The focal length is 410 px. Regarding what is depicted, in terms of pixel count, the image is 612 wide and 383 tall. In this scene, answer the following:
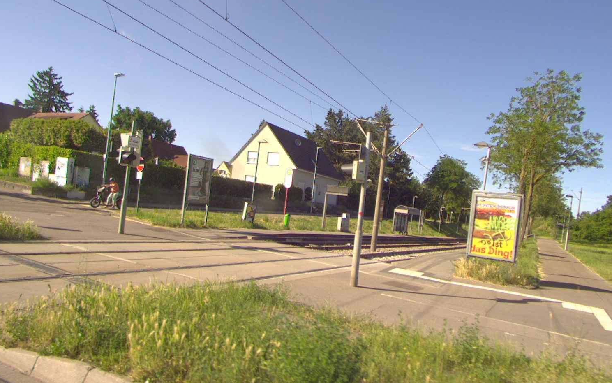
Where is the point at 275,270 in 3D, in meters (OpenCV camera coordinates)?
(-0.75, 1.89, 10.07)

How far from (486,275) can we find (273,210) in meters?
29.1

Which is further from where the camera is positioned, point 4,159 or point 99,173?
point 4,159

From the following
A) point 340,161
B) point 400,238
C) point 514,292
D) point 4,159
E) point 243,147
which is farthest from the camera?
point 340,161

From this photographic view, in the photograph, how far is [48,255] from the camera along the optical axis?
8.16 meters

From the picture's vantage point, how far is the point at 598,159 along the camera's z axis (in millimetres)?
24190

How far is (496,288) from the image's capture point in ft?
36.8

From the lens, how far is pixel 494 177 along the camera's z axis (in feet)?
120

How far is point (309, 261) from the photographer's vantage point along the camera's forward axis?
12.6 m

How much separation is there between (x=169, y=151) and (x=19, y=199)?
52.2 metres

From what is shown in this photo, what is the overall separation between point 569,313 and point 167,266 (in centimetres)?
887

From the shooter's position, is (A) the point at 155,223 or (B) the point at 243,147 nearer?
(A) the point at 155,223

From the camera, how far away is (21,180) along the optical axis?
23179 millimetres

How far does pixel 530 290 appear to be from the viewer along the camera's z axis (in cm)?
1123

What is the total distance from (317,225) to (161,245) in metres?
19.0

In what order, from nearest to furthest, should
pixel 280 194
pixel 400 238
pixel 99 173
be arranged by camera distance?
pixel 99 173, pixel 400 238, pixel 280 194

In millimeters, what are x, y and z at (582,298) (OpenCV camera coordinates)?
(7662, 2834, 11005)

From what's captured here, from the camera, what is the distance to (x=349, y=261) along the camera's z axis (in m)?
14.1

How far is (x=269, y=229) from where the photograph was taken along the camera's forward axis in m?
22.5

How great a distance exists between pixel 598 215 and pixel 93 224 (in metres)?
86.7

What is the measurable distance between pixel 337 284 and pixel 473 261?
5.64 metres

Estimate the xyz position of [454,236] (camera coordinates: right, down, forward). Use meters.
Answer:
(26.55, 7.81, 71.76)

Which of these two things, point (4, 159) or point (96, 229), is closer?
point (96, 229)
